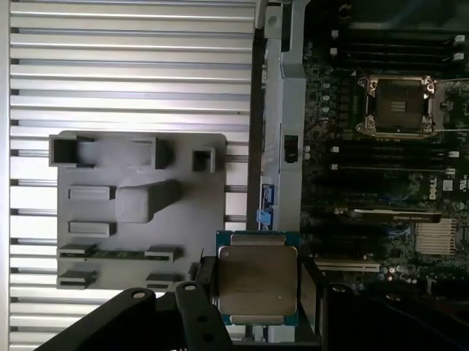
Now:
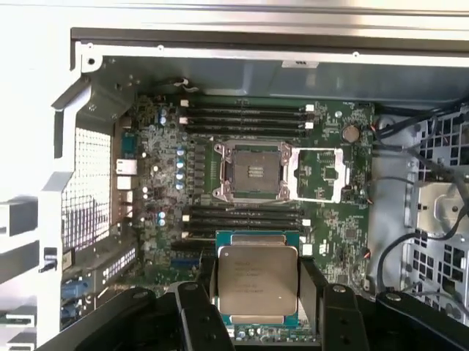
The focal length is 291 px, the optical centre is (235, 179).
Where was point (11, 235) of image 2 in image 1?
[155, 168]
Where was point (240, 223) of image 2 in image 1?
[382, 157]
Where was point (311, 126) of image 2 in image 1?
[461, 57]
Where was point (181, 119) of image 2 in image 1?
[332, 50]
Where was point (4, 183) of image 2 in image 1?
[134, 122]
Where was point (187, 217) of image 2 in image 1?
[337, 149]
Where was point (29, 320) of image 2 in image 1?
[167, 257]
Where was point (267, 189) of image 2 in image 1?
[410, 124]
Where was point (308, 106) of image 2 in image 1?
[458, 36]
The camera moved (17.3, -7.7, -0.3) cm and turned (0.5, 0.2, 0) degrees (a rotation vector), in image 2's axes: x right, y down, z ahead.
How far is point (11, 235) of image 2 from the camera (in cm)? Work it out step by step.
Same point in image 1: (155, 168)
Lens distortion: small
With the camera's turn undone = (155, 168) rotated by (-0.5, -0.2, 0) degrees = (154, 171)
Disparity in x = 154 − 11 = 143 px
Pixels from centre = 154 − 235 = -81 px
Depth = (focal length × move right − pixels from centre × move ahead) / disparity = (291 × 17.3 − (-81) × (-0.3)) / 143 = (5034.3 − 24.3) / 143 = 5010 / 143 = 35.0 cm
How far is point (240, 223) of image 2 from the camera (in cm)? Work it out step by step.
Same point in image 1: (382, 157)
Lens distortion: small
With the camera's turn undone = (382, 157) rotated by (-0.5, -0.2, 0) degrees = (381, 160)
Disparity in x = 381 − 240 = 141 px
Pixels from centre = 381 − 235 = 146 px
Depth = (focal length × move right − pixels from centre × move ahead) / disparity = (291 × 17.3 − 146 × (-0.3)) / 141 = (5034.3 − (-43.8)) / 141 = 5078.1 / 141 = 36.0 cm
